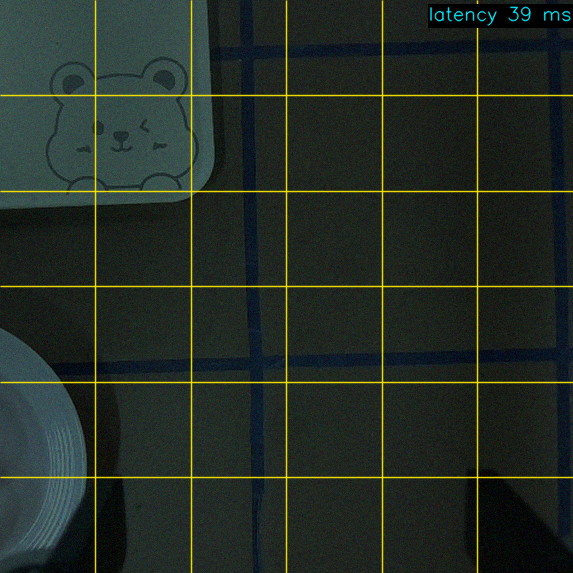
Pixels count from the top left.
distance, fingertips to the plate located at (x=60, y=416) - 0.293 m.
